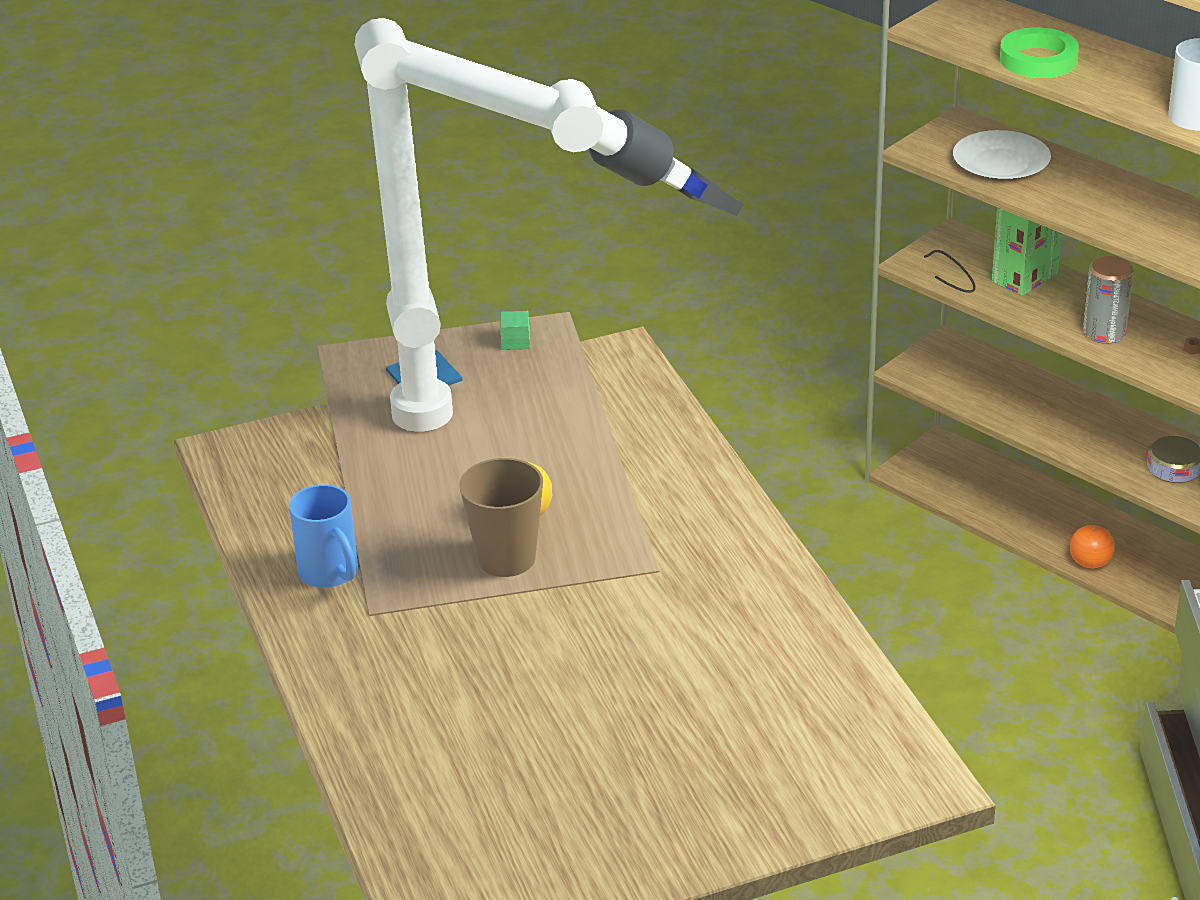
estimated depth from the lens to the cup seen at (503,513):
8.6 feet.
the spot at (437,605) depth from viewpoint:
8.7 feet.
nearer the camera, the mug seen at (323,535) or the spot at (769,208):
The mug seen at (323,535).
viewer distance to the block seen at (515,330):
9.9 feet.
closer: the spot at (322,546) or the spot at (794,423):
The spot at (322,546).
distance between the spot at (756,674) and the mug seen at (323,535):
1.6 feet.
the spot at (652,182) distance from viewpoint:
8.9 feet.
